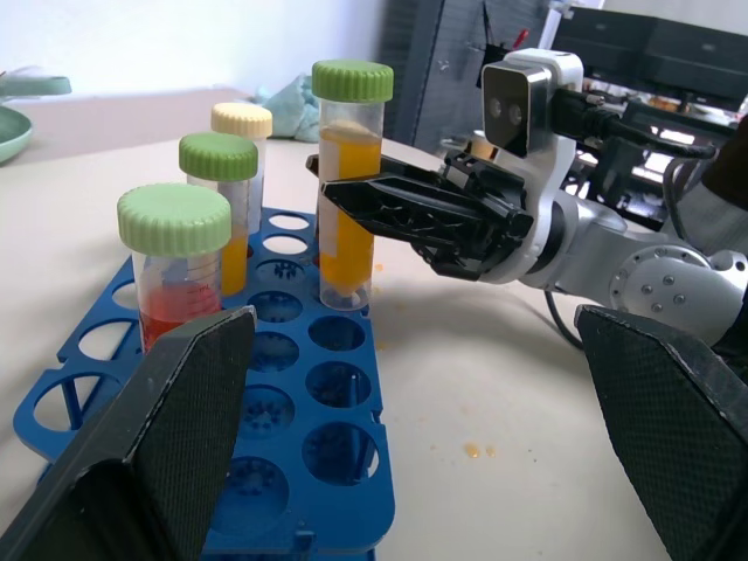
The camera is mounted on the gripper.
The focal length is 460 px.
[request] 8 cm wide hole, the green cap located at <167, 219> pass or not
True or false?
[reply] true
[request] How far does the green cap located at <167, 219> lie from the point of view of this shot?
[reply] 14.0 cm
